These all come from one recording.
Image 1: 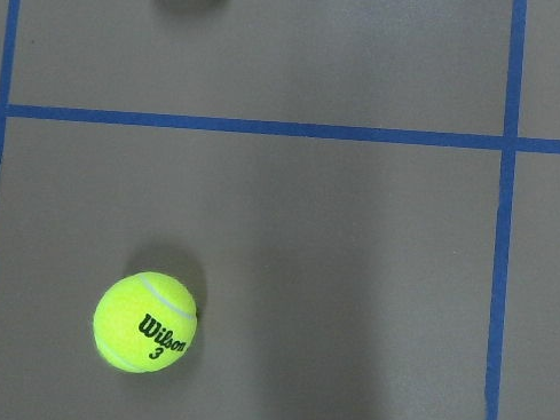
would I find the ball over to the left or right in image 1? Left
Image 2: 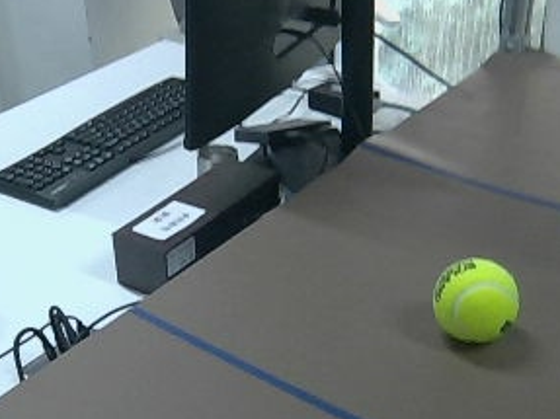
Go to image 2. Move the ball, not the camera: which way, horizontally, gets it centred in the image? Left
